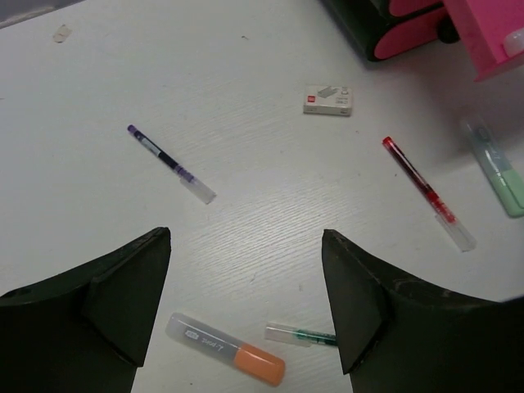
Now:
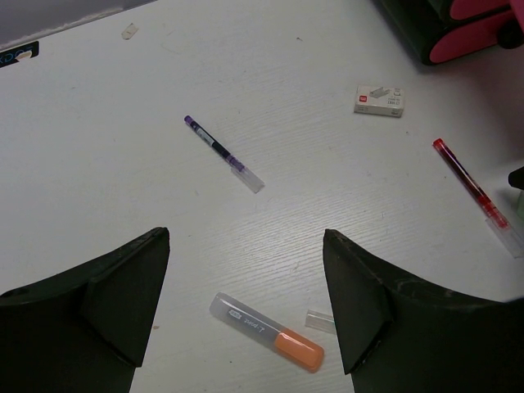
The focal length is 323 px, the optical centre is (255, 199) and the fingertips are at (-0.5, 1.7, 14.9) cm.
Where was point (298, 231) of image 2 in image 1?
[253, 241]
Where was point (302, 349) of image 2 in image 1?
[263, 363]
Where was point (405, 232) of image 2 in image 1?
[359, 233]
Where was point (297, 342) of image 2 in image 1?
[257, 357]
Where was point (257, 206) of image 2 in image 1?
[209, 218]
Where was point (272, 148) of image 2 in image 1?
[221, 155]
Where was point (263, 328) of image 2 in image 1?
[221, 346]
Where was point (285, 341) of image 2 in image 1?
[245, 357]
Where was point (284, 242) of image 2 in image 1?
[239, 254]
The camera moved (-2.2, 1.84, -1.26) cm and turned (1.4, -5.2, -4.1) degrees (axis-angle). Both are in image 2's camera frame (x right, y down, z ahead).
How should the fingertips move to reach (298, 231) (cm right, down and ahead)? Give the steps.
In image 1: (253, 241)
Lens distortion: small
With the camera's turn undone = (253, 241) rotated by (-1.4, 5.2, 4.1) degrees = (279, 250)
Shift in x = 279 - 298 = -19 px
Pixels from centre = 279 - 255 = 24 px
Depth = (focal length * move right - pixels from centre * move ahead) / shift = (323 * (-2.2) - 24 * (-1.26)) / (-19) = (-710.6 - (-30.24)) / (-19) = -680.36 / (-19) = 35.8 cm
Right of the camera = (x - centre x) * depth / focal length = (298 - 255) * 35.8 / 323 = 4.8 cm
Down from the camera = (y - centre y) * depth / focal length = (231 - 199) * 35.8 / 323 = 3.5 cm
Offset = (right, down, depth) - fingertips = (4.8, 3.5, 35.8) - (-0.5, 1.7, 14.9) = (5.3, 1.8, 20.9) cm
Between the fingers? no
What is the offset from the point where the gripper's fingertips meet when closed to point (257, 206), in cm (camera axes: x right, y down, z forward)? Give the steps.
In image 1: (209, 218)
Lens distortion: small
With the camera's turn undone = (209, 218) rotated by (-1.4, 5.2, 4.1) degrees = (237, 223)
Shift in x = 237 - 257 = -20 px
Pixels from centre = 237 - 255 = -18 px
Depth = (focal length * move right - pixels from centre * move ahead) / shift = (323 * (-2.2) - (-18) * (-1.26)) / (-20) = (-710.6 - 22.68) / (-20) = -733.28 / (-20) = 36.7 cm
Right of the camera = (x - centre x) * depth / focal length = (257 - 255) * 36.7 / 323 = 0.2 cm
Down from the camera = (y - centre y) * depth / focal length = (206 - 199) * 36.7 / 323 = 0.8 cm
Offset = (right, down, depth) - fingertips = (0.2, 0.8, 36.7) - (-0.5, 1.7, 14.9) = (0.7, -0.9, 21.8) cm
Between the fingers? no
